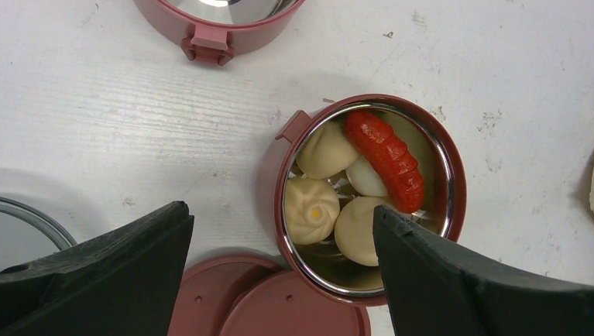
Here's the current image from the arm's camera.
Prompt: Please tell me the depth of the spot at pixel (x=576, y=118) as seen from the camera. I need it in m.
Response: Around 0.413 m

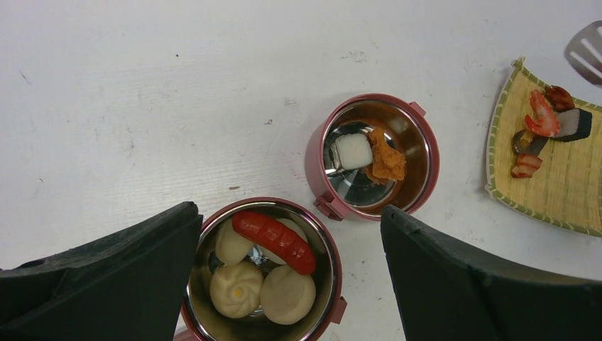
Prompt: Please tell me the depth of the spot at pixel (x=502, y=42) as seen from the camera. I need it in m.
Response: Around 0.483 m

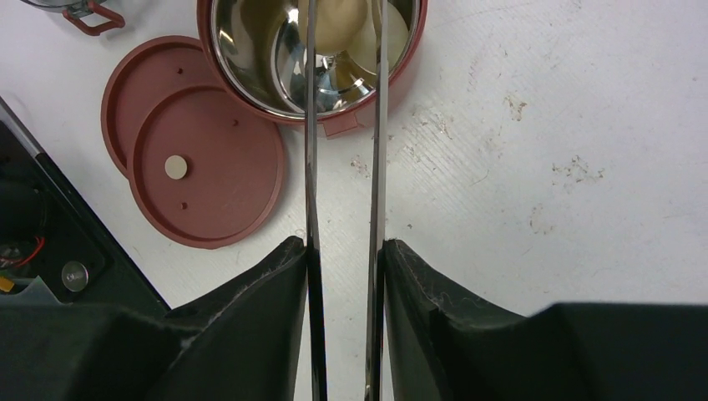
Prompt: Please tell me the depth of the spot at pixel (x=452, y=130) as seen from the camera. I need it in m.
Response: Around 0.298 m

